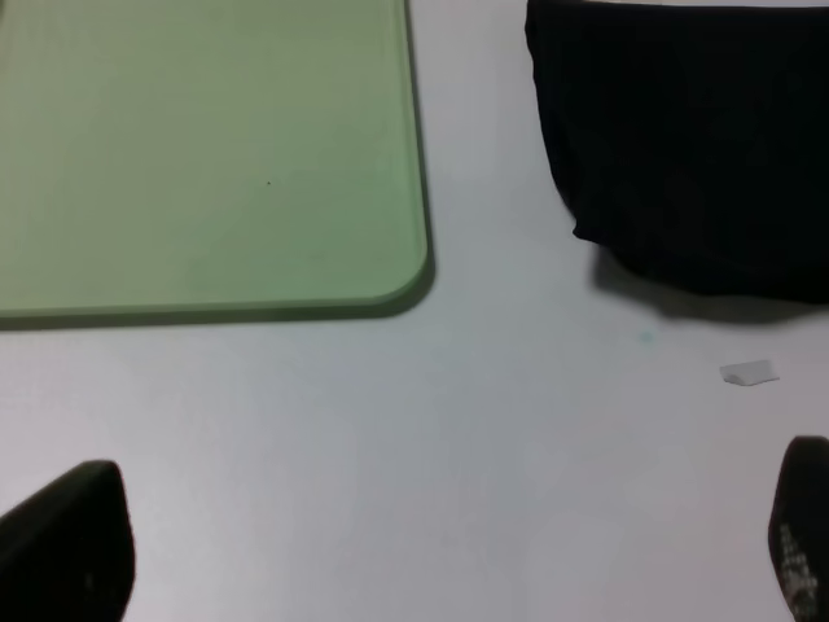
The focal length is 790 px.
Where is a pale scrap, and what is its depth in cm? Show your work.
Position in the image: (748, 375)
Opposite edges: (722, 378), (772, 370)
Span in pixels = √((772 - 722)² + (378 - 370)²) = 51 px
True span ≈ 2.7 cm
Depth = focal length × true span / span in pixels = 790 × 2.7 / 51 = 41.8 cm
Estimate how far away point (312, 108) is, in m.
0.483
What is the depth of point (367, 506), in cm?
36.2
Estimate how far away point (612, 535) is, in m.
0.361
